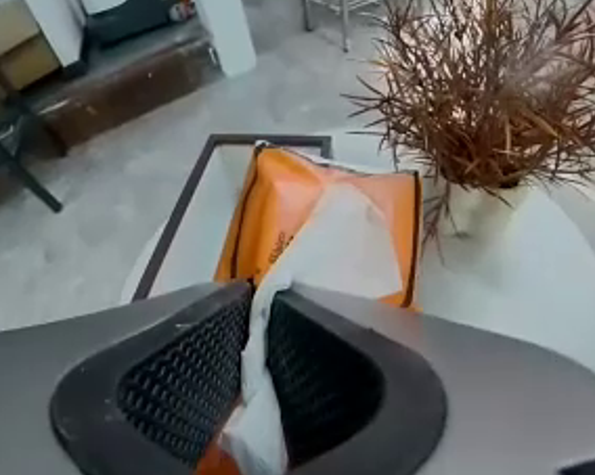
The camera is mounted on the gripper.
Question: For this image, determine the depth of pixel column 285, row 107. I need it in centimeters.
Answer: 146 cm

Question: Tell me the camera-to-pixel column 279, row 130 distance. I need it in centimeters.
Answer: 140 cm

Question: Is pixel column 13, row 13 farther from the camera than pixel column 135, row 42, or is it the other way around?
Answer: pixel column 135, row 42

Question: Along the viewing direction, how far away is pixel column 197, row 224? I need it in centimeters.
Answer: 28 cm

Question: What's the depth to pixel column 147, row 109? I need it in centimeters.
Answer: 156 cm

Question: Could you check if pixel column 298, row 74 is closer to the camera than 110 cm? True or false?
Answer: false

